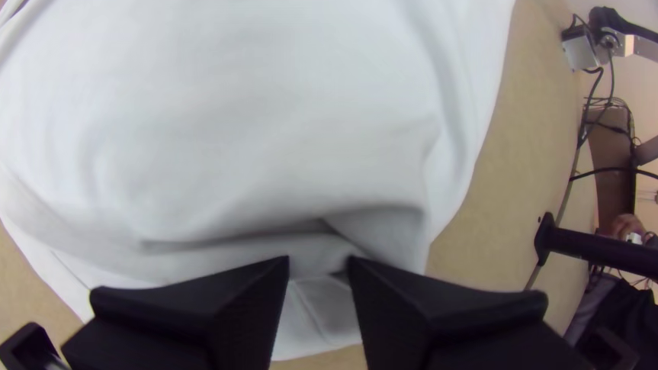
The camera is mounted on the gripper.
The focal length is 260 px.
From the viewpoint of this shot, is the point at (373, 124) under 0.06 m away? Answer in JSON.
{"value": false}
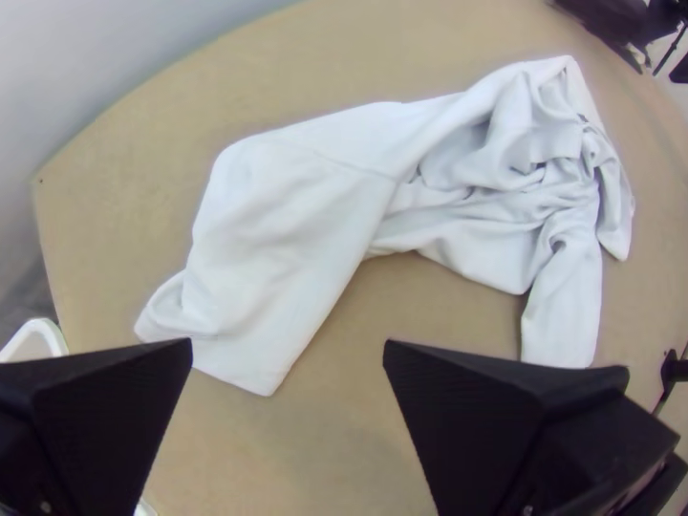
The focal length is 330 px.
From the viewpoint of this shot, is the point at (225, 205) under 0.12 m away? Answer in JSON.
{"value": false}
